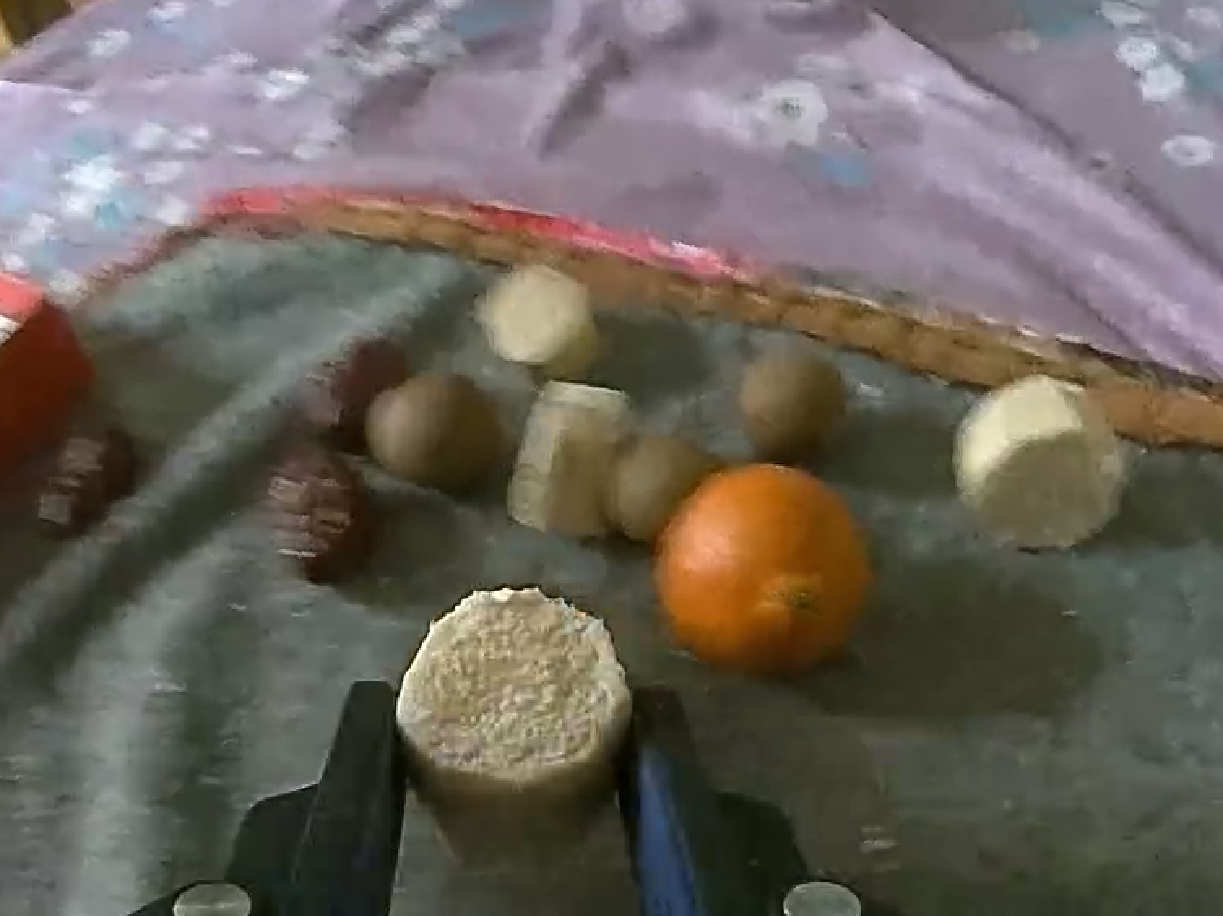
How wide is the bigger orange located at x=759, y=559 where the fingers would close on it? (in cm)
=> 3.5
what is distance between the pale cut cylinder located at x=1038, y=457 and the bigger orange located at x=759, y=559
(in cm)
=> 5.8
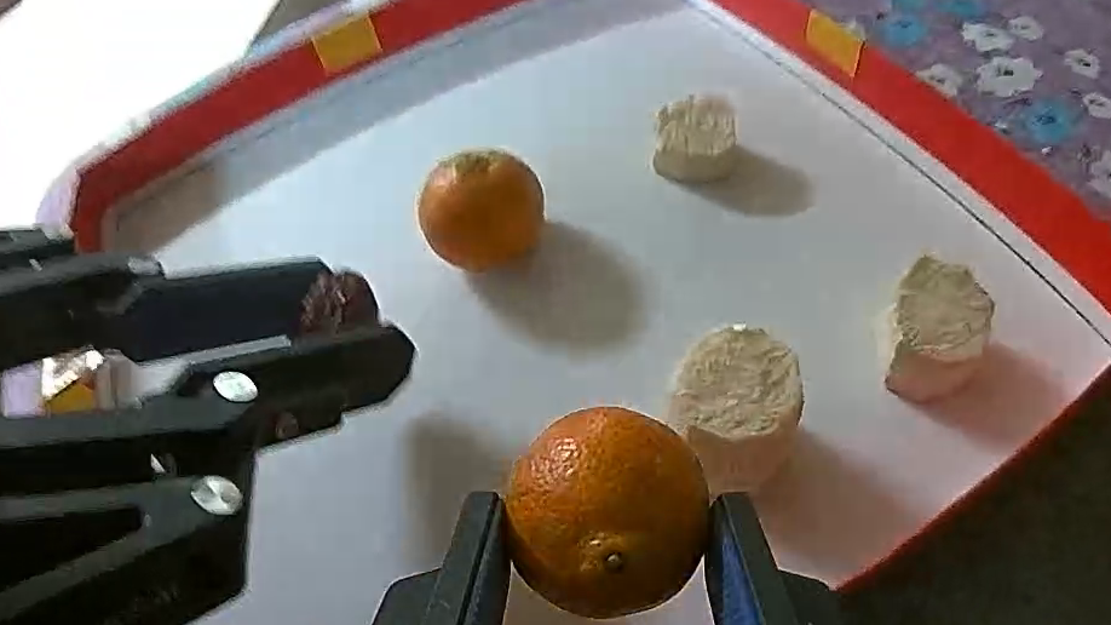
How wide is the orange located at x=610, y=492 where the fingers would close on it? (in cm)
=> 3.0
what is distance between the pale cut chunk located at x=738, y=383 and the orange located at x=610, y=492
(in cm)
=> 4.3
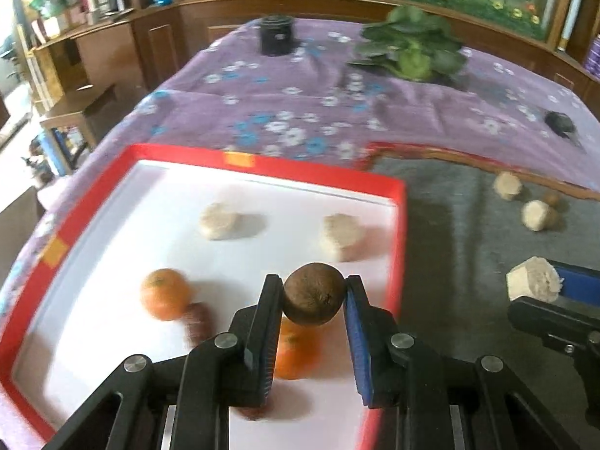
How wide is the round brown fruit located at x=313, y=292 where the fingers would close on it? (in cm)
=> 2.3
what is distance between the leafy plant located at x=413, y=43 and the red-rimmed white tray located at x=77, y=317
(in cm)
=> 49.1
